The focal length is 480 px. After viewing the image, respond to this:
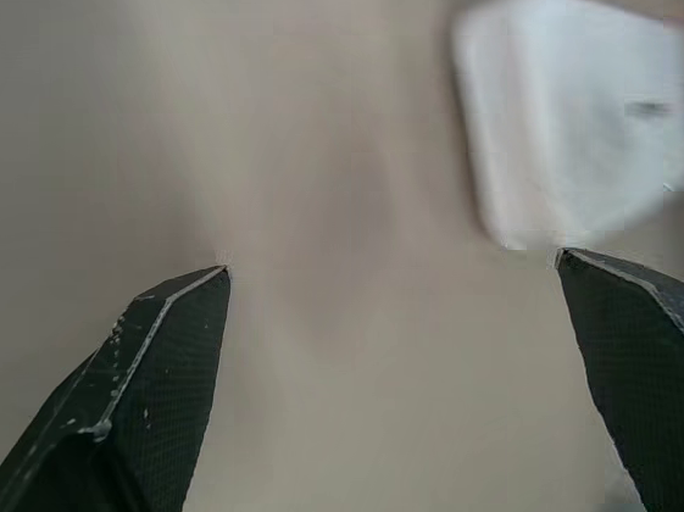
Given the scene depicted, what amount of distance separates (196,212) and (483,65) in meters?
0.107

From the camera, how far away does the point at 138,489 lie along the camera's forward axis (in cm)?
6.1

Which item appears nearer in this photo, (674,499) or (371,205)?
(674,499)

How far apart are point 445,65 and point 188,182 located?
106mm

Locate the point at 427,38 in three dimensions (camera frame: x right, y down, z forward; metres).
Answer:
(0.029, -0.075, 0.163)

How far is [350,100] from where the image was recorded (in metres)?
0.142

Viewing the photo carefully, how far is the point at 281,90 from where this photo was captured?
127 mm

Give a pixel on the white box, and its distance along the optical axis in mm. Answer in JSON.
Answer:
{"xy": [577, 117], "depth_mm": 161}

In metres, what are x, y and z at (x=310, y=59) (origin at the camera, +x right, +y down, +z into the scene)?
(-0.009, -0.055, 0.134)

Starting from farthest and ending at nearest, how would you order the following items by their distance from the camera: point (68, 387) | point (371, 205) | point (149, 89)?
point (371, 205)
point (149, 89)
point (68, 387)

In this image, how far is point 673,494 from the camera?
2.47 inches

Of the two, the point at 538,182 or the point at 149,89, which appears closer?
the point at 149,89

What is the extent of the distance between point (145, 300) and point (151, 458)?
0.074ft

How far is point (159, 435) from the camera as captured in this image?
65 millimetres

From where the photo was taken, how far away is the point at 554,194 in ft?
0.502

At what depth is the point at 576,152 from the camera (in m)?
0.160

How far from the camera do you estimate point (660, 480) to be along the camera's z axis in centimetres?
6.5
